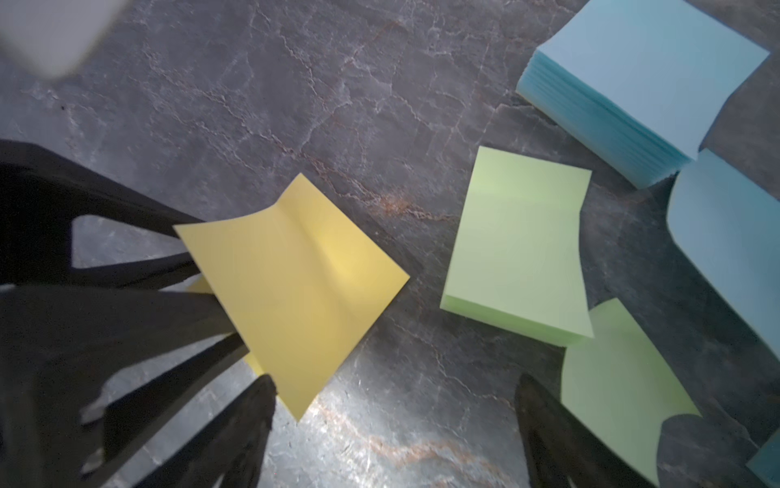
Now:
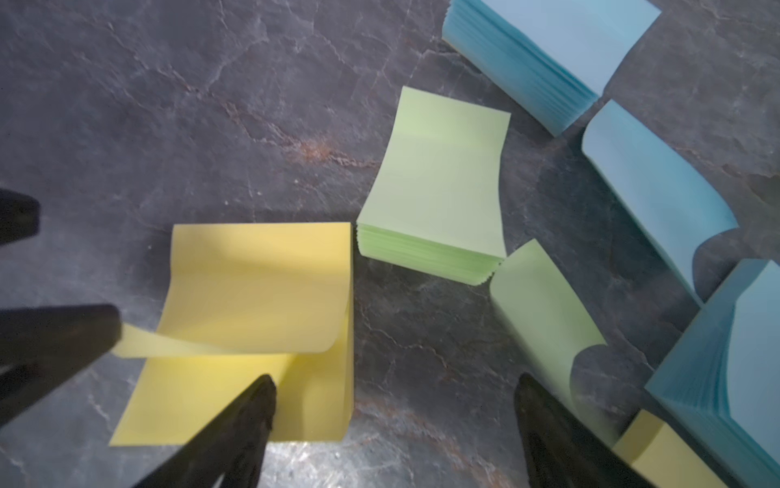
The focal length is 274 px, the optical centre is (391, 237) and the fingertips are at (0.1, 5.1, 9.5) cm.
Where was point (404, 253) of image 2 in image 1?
[483, 315]
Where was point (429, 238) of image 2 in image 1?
[513, 313]
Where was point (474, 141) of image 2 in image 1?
[552, 201]
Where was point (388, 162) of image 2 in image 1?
[466, 226]
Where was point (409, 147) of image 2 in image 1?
[487, 207]
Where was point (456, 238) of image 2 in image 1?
[540, 315]
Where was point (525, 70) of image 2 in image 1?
[610, 129]
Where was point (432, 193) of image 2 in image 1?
[513, 258]
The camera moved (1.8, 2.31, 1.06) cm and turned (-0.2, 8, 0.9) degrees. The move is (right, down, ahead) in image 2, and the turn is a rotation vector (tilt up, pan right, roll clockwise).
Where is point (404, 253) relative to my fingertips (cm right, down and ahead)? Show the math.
In image 1: (483, 315)
Lens distortion: small, but non-square pixels can throw off triangulation
Estimated depth ≈ 10.2 cm
Right of the camera = (x − centre x) × depth / focal length = (404 − 391) × 10.2 / 274 = 0.5 cm
Down from the camera = (y − centre y) × depth / focal length = (253 − 237) × 10.2 / 274 = 0.6 cm
From the fingertips = (right, down, depth) − fingertips = (0.5, 0.6, 10.2) − (0.1, 5.1, 9.5) = (0.4, -4.5, 0.7) cm
Between the fingers? no
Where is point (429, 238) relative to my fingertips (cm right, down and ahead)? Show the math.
In image 1: (513, 313)
Lens distortion: small, but non-square pixels can throw off triangulation
Estimated depth ≈ 9.3 cm
Right of the camera = (x − centre x) × depth / focal length = (429 − 391) × 9.3 / 274 = 1.3 cm
Down from the camera = (y − centre y) × depth / focal length = (238 − 237) × 9.3 / 274 = 0.0 cm
From the fingertips = (right, down, depth) − fingertips = (1.3, 0.0, 9.3) − (0.1, 5.1, 9.5) = (1.2, -5.1, -0.2) cm
Between the fingers? no
